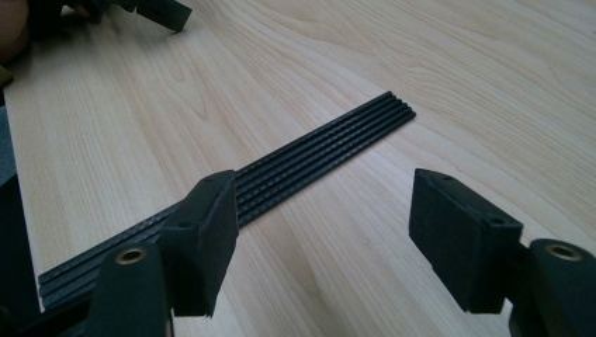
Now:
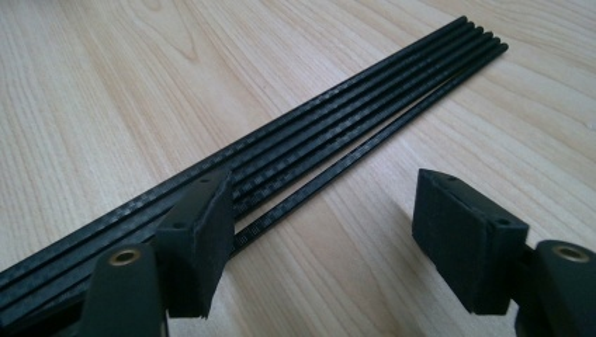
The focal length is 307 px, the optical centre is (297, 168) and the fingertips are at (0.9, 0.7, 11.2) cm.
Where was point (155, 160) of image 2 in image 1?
[176, 186]
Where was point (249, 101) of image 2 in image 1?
[240, 148]
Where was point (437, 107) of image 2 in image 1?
[363, 154]
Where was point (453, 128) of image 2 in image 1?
[372, 169]
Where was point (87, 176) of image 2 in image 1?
[133, 195]
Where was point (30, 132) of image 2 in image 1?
[96, 166]
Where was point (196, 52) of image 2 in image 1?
[206, 112]
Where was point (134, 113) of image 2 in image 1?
[164, 154]
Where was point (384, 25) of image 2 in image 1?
[336, 96]
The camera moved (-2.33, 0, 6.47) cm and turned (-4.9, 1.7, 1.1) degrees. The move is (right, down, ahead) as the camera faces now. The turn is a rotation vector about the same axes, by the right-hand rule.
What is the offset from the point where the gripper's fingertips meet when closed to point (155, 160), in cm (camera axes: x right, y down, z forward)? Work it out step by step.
Same point in image 1: (176, 186)
Lens distortion: small
Without the rotation = (176, 186) rotated by (4.9, -1.7, -1.1) degrees = (166, 162)
Disparity in x = 166 - 155 = 11 px
Pixels from centre = 166 - 297 = -131 px
Depth = (focal length · move right - pixels from centre · move ahead) / disparity = (307 · (-2.33) - (-131) · 6.47) / 11 = (-715.31 - (-847.57)) / 11 = 132.26 / 11 = 12.0 cm
Right of the camera = (x - centre x) · depth / focal length = (155 - 297) · 12.0 / 307 = -5.6 cm
Down from the camera = (y - centre y) · depth / focal length = (160 - 168) · 12.0 / 307 = -0.3 cm
Offset = (right, down, depth) - fingertips = (-5.6, -0.3, 12.0) - (0.9, 0.7, 11.2) = (-6.5, -1.0, 0.8) cm
Between the fingers? no
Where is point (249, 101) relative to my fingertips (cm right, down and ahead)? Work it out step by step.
Same point in image 1: (240, 148)
Lens distortion: small
Without the rotation = (240, 148) rotated by (4.9, -1.7, -1.1) degrees = (229, 122)
Disparity in y = 122 - 101 = 21 px
Pixels from centre = 122 - 168 = -46 px
Depth = (focal length · move down - pixels from centre · move ahead) / disparity = (307 · 0 - (-46) · 6.47) / 21 = (0 - (-297.62)) / 21 = 297.62 / 21 = 14.2 cm
Right of the camera = (x - centre x) · depth / focal length = (249 - 297) · 14.2 / 307 = -2.2 cm
Down from the camera = (y - centre y) · depth / focal length = (101 - 168) · 14.2 / 307 = -3.1 cm
Offset = (right, down, depth) - fingertips = (-2.2, -3.1, 14.2) - (0.9, 0.7, 11.2) = (-3.1, -3.8, 3.0) cm
Between the fingers? no
